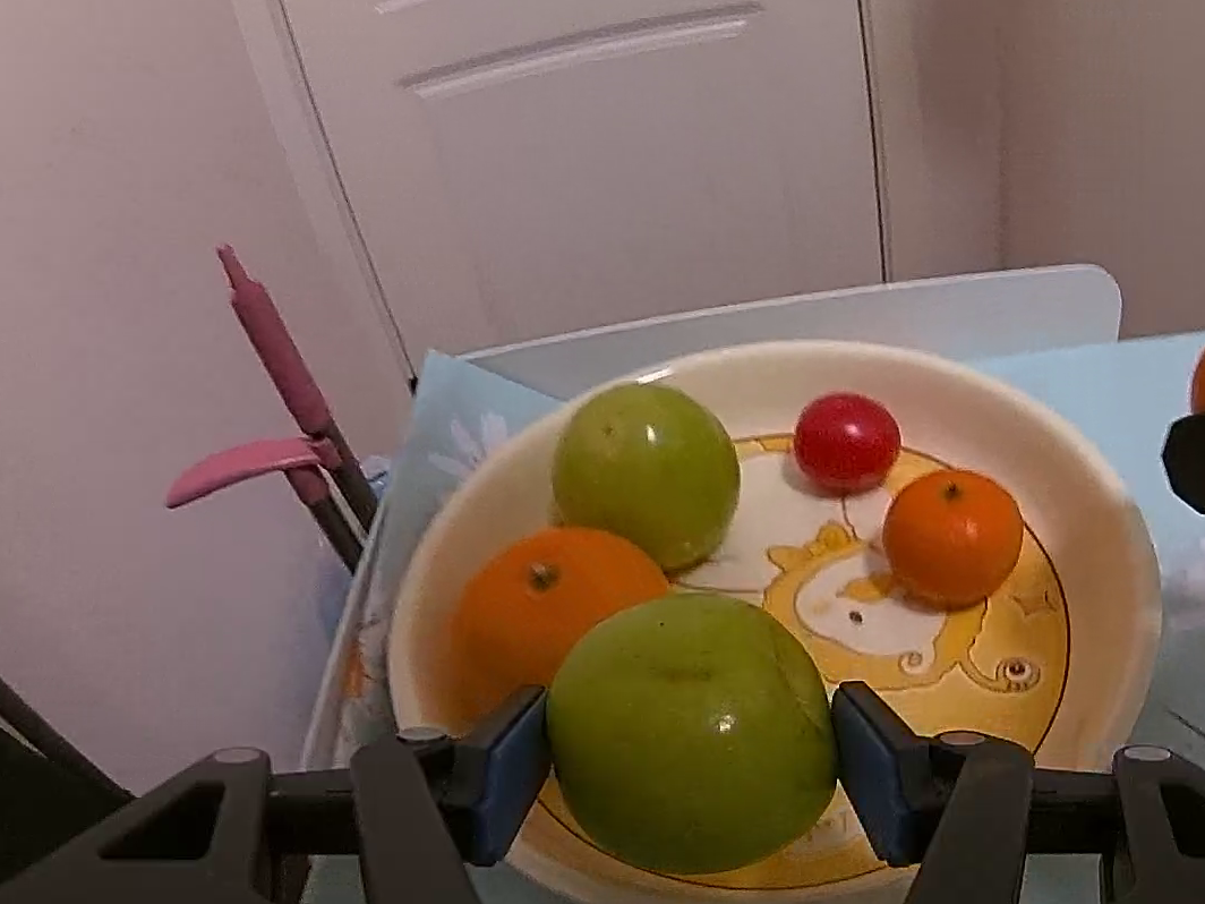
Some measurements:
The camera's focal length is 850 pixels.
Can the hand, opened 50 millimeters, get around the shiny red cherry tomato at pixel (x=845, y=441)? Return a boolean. true
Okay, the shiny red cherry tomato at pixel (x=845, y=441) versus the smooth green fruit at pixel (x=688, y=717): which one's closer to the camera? the smooth green fruit
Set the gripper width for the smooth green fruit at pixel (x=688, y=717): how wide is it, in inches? ~1.8 inches
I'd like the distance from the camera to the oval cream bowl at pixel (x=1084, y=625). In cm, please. ~20.1 centimeters
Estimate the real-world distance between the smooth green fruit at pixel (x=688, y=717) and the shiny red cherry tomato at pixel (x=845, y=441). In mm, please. ~145 millimeters
